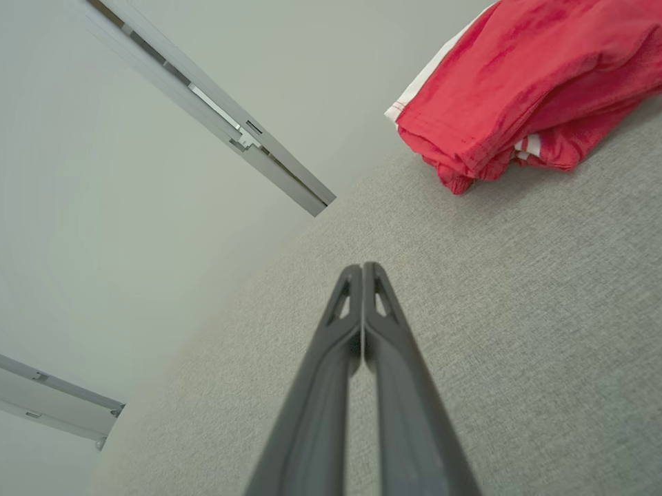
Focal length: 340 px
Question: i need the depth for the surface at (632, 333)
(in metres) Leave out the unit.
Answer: 0.140

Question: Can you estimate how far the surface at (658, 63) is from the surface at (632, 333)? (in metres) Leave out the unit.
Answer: 0.149

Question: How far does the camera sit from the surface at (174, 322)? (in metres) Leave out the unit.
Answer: 0.989

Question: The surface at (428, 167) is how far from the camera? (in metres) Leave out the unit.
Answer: 0.327

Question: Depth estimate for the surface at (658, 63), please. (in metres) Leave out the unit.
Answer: 0.168

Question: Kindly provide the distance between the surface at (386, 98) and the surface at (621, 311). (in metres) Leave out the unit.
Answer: 0.637

